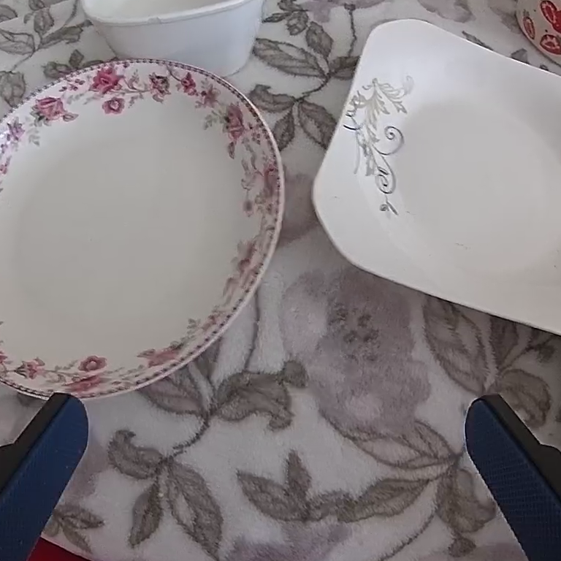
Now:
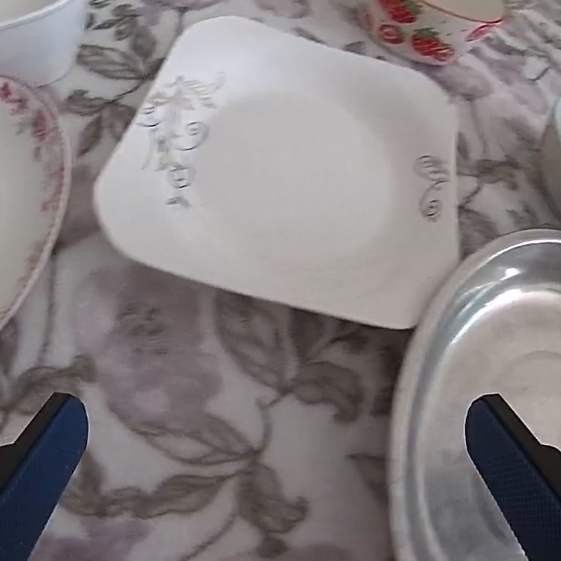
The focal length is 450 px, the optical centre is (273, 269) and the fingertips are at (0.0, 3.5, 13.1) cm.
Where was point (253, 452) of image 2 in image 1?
[455, 456]
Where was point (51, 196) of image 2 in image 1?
[258, 196]
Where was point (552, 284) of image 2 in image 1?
out of view
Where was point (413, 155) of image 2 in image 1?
out of view
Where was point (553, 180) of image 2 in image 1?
out of view
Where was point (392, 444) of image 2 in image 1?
out of view
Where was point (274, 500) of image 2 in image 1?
[469, 502]
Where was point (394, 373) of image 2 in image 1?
out of view
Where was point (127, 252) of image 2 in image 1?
[349, 257]
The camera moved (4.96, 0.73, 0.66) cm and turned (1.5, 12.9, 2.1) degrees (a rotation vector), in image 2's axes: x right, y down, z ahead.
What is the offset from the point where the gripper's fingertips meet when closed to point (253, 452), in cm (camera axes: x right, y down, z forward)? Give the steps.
Same point in image 1: (455, 456)
Lens distortion: too large to triangulate
Depth by eye ~ 17.5 cm
Right of the camera ~ -0.8 cm
Down from the camera ~ 7.6 cm
Offset = (right, down, depth) - fingertips = (-0.8, 7.6, 17.5) - (0.0, 3.5, 13.1) = (-0.8, 4.1, 4.4) cm
Would the fingertips close on that exact spot? no
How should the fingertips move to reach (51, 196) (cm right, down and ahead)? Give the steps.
Same point in image 1: (258, 196)
Lens distortion: too large to triangulate
Depth by eye ~ 18.7 cm
Right of the camera ~ -10.2 cm
Down from the camera ~ -3.4 cm
Offset = (right, down, depth) - fingertips = (-10.2, -3.4, 18.7) - (0.0, 3.5, 13.1) = (-10.2, -6.9, 5.6) cm
Would the fingertips close on that exact spot? no
